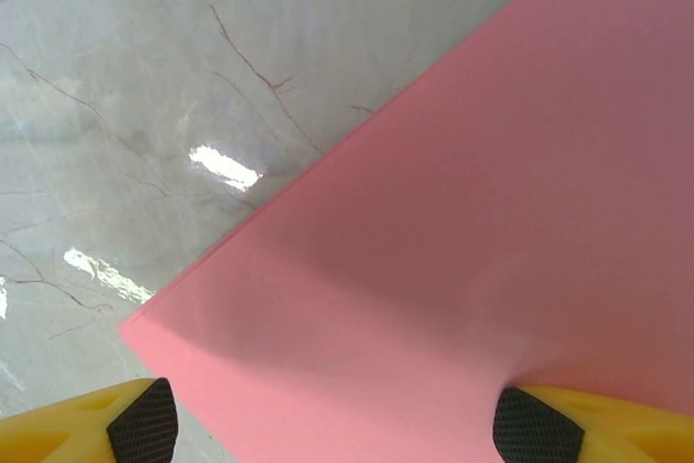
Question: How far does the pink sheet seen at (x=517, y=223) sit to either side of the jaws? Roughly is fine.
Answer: 3 cm right

